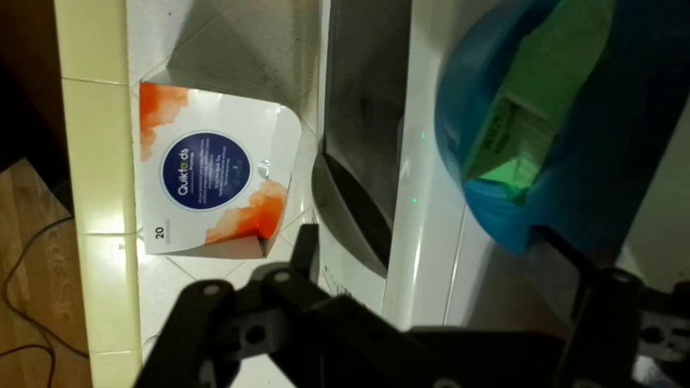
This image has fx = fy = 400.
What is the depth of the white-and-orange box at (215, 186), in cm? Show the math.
Real size ≈ 13.5 cm
Endpoints: (212, 257), (221, 92)
Size in pixels = √((221 - 212)² + (257 - 92)²) = 165 px
Distance from the camera = focal length × real size / size in pixels = 400 × 13.5 / 165 = 32.7 cm
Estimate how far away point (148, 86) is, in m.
0.263
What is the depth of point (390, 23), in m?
0.407
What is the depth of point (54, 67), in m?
1.101
